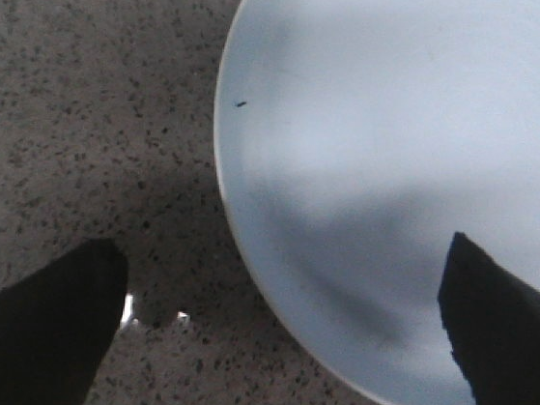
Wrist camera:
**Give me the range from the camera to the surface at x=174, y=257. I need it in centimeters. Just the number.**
16

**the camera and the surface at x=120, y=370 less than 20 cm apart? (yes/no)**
yes

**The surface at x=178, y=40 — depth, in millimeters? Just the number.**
161

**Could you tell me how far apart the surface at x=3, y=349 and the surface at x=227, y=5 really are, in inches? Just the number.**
5

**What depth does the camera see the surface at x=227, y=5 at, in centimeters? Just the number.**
16

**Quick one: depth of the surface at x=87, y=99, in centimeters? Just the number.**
16

